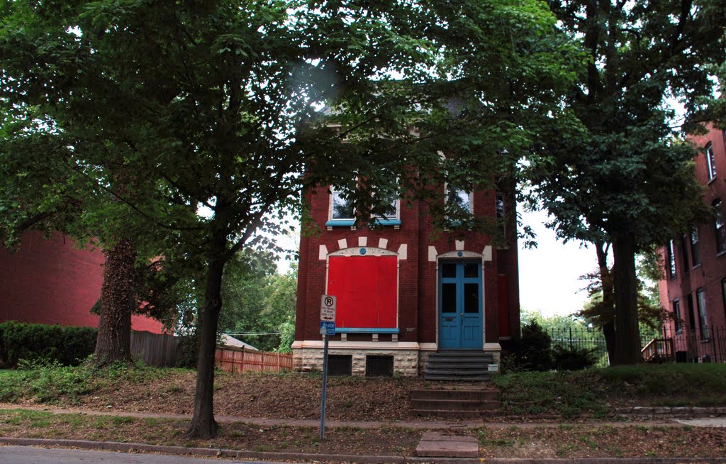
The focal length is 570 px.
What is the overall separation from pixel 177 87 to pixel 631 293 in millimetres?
12326

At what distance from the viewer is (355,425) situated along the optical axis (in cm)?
1139

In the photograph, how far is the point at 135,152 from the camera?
1000 centimetres

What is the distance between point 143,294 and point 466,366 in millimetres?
14522

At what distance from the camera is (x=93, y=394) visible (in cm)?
1420

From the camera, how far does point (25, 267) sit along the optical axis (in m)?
27.4

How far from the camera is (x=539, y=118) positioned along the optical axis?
38.1ft

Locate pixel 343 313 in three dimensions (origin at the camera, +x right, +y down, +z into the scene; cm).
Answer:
(-63, 262, 1836)

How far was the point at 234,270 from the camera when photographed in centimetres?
1255

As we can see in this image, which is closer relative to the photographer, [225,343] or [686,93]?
[686,93]

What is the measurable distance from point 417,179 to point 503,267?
11674 mm

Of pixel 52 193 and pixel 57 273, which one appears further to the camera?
pixel 57 273

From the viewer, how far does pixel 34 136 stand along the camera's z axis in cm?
958

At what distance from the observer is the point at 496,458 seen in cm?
877

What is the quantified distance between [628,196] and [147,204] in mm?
10967

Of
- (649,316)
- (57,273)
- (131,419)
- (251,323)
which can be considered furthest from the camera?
(251,323)

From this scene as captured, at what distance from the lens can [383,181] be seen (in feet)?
31.2

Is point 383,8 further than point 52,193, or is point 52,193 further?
point 52,193

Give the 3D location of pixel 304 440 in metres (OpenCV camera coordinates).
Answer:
(-1.03, 3.66, 9.98)

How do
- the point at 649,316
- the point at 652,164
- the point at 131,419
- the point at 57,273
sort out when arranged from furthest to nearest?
the point at 57,273
the point at 649,316
the point at 652,164
the point at 131,419

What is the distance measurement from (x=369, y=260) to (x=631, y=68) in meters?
9.54

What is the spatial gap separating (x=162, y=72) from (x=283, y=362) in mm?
20056

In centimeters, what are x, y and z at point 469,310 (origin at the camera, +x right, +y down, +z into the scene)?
(346, 254, 1844)
